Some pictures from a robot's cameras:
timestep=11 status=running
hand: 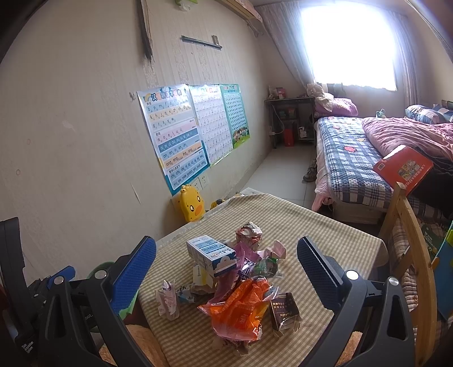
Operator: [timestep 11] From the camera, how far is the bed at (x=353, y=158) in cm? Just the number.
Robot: 65.3
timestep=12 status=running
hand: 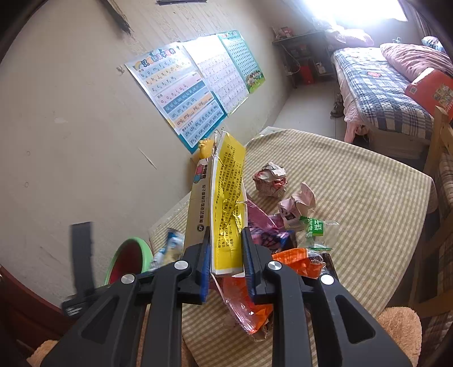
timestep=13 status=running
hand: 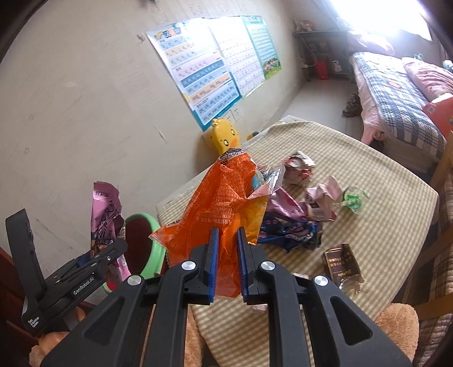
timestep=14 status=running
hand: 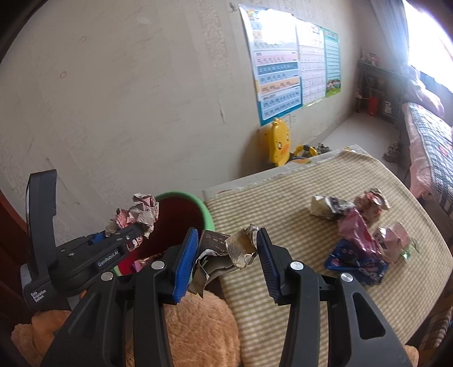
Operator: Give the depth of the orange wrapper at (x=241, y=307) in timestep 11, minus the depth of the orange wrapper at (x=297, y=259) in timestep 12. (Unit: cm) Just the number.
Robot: 5.6
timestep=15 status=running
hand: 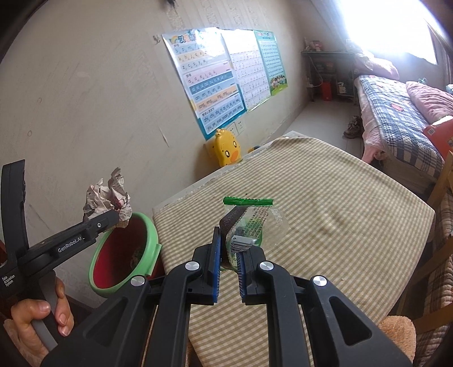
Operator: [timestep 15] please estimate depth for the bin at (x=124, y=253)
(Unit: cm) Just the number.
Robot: 45.6
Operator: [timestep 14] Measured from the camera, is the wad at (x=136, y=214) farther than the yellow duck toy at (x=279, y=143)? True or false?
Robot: false
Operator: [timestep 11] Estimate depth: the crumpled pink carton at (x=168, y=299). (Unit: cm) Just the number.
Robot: 29.0
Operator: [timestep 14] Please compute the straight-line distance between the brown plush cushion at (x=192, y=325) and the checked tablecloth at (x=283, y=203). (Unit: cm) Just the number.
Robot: 29.1
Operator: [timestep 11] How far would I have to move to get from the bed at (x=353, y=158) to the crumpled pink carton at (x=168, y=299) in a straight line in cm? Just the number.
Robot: 88.9
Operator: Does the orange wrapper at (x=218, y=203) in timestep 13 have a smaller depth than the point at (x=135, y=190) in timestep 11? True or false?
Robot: true
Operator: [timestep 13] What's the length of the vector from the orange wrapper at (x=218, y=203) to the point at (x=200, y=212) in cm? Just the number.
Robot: 1.7
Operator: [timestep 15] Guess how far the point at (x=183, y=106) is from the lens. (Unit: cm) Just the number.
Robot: 68.8
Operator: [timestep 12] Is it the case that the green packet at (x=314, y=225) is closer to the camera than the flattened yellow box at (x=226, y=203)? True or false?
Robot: false
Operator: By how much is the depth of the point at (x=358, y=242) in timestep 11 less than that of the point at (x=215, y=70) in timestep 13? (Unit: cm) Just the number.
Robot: 43.5
